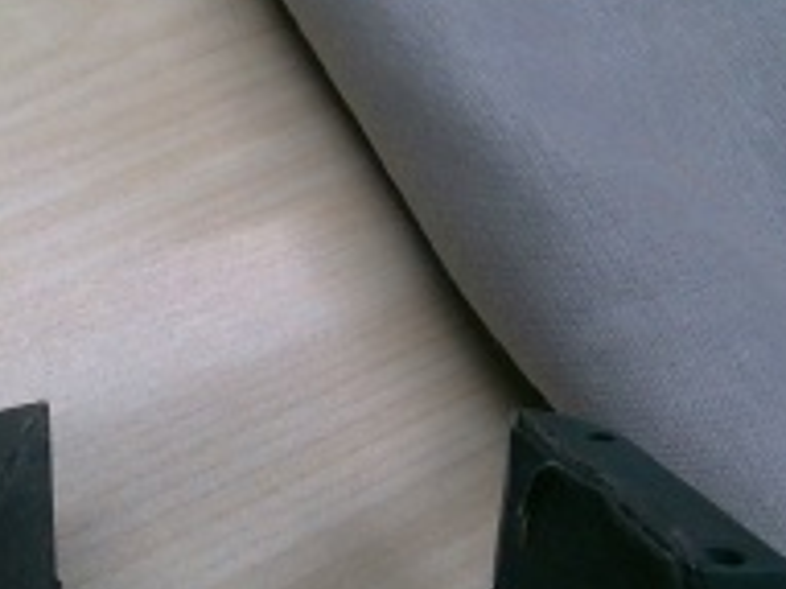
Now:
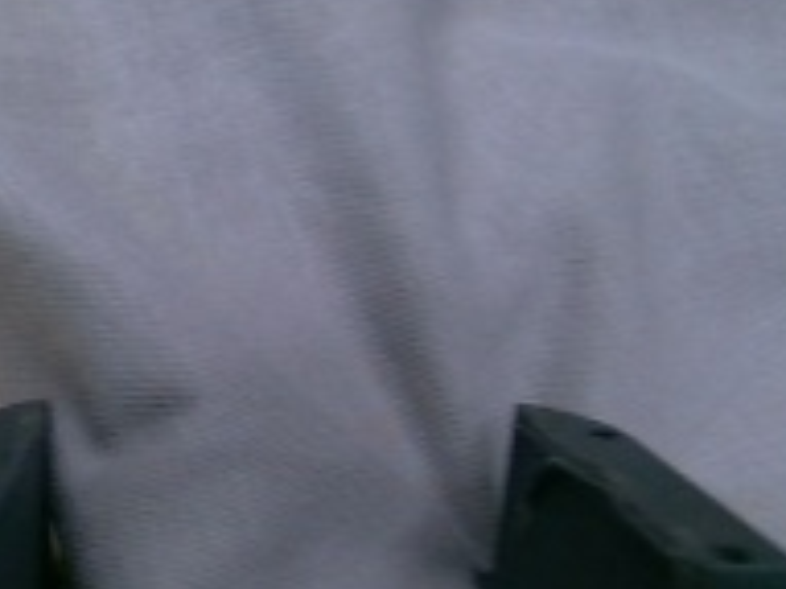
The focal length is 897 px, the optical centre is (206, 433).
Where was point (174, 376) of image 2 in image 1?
[669, 340]
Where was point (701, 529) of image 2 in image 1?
on the gripper
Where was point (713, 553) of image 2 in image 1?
on the gripper
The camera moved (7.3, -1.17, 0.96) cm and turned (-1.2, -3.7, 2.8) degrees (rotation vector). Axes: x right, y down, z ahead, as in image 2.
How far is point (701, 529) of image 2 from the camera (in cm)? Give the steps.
Match in image 1: it moves with the camera, so can't triangulate
Depth ≈ 7.2 cm
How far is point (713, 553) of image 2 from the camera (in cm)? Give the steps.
Match in image 1: it moves with the camera, so can't triangulate
Depth ≈ 7.0 cm
